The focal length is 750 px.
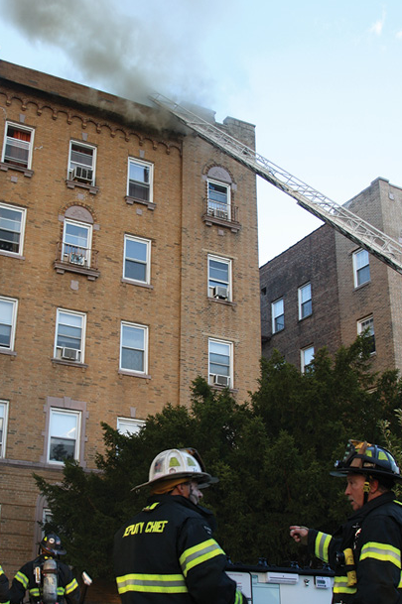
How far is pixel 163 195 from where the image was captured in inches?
1035

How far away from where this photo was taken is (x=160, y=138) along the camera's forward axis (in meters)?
27.1

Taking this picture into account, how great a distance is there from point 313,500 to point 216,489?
1641 mm

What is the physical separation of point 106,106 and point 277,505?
1752 cm

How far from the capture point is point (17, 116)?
81.0 ft

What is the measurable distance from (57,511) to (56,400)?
4.30 meters

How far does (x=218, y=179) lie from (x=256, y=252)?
3076 mm

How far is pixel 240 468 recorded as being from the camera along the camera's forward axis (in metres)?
13.2

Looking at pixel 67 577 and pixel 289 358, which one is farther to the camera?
pixel 289 358

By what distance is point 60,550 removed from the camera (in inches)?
348

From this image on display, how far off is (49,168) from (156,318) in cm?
597

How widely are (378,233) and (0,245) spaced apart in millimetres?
14244

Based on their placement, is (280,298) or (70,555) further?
(280,298)

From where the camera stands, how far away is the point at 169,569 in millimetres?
3955

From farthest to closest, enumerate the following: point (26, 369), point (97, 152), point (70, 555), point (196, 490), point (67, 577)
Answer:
1. point (97, 152)
2. point (26, 369)
3. point (70, 555)
4. point (67, 577)
5. point (196, 490)

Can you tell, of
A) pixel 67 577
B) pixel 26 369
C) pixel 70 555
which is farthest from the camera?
pixel 26 369

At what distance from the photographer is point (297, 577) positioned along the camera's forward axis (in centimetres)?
542

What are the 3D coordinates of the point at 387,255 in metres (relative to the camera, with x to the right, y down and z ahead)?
(6.88, -1.70, 28.39)

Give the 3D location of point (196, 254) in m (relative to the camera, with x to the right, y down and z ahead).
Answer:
(-0.18, -1.61, 25.87)

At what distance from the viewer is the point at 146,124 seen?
87.9 ft

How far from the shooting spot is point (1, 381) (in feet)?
69.3

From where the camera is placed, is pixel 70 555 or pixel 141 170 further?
pixel 141 170

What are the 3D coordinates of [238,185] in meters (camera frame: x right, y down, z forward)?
(1.38, -4.26, 28.23)
